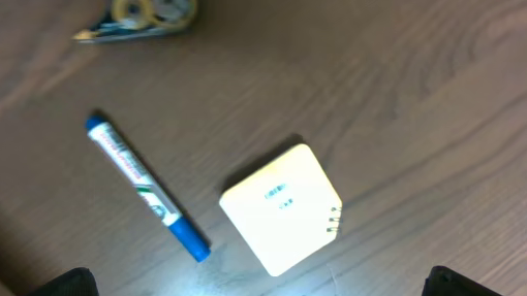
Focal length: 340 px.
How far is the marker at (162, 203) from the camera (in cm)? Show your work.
Physical span ≈ 13.8 cm
Endpoints: (90, 118), (207, 256)
Span in the image = √((207 − 90)² + (256 − 118)²) = 181 px
Distance from the camera = focal length × physical span / span in the image = 340 × 13.8 / 181 = 25.9 cm
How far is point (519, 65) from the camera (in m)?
0.295
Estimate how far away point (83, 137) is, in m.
0.262
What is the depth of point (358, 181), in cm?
28.7
